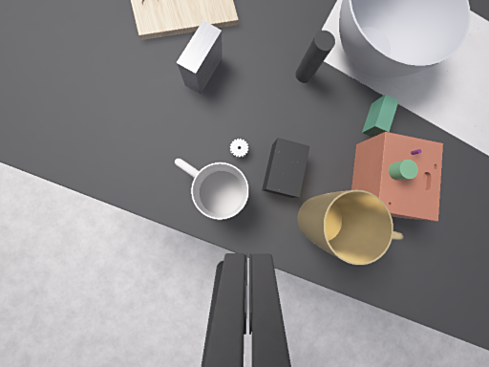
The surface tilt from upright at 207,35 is 90 deg.
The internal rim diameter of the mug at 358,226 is 0.080 metres.
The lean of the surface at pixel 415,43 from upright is 40 deg.
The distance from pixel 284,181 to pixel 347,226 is 0.125 metres.
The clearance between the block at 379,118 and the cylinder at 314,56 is 0.116 metres.
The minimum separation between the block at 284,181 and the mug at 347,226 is 0.017 metres.
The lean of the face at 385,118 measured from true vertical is 90 deg.
